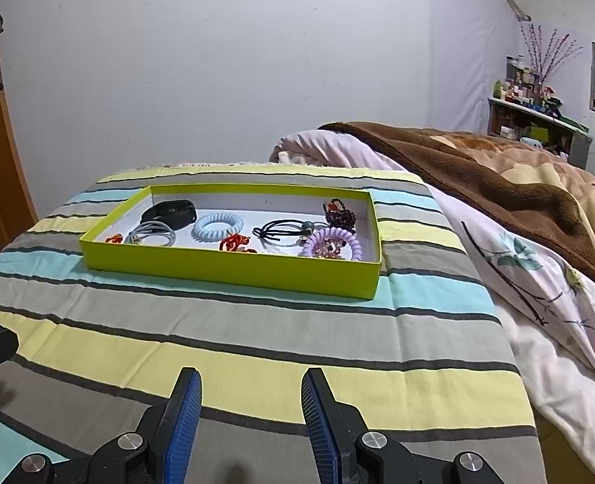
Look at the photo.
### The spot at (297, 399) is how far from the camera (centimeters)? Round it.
around 17 centimeters

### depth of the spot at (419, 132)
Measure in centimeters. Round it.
around 87 centimeters

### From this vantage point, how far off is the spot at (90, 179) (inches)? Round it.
around 47 inches

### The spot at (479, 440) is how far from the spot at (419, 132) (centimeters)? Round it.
around 88 centimeters

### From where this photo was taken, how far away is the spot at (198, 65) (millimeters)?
around 1201 millimeters

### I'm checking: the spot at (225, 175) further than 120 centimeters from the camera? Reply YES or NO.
NO

